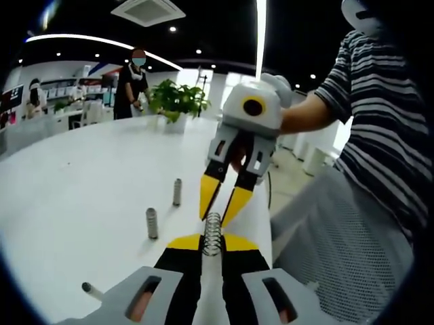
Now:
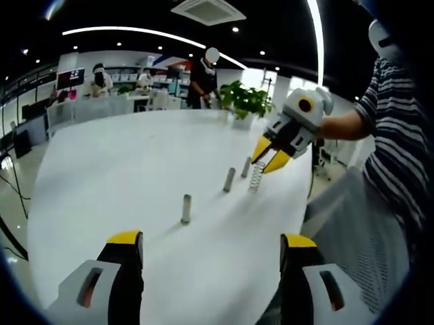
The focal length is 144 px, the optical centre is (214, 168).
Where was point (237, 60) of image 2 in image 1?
[172, 62]
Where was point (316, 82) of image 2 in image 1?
[254, 75]
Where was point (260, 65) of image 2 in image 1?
[196, 64]
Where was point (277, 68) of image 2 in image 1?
[213, 66]
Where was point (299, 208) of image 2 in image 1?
[263, 232]
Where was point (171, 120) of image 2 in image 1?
[96, 136]
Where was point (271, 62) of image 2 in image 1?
[207, 60]
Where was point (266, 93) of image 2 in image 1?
[201, 90]
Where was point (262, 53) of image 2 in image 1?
[199, 51]
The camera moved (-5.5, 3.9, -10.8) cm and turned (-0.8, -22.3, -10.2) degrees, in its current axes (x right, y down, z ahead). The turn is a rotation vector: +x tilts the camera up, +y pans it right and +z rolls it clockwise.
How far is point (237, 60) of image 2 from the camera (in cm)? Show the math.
In image 1: (172, 62)
Lens distortion: too large to triangulate
Depth by eye ≈ 409.6 cm
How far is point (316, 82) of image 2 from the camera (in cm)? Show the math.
In image 1: (254, 75)
Lens distortion: too large to triangulate
Depth by eye ≈ 310.5 cm
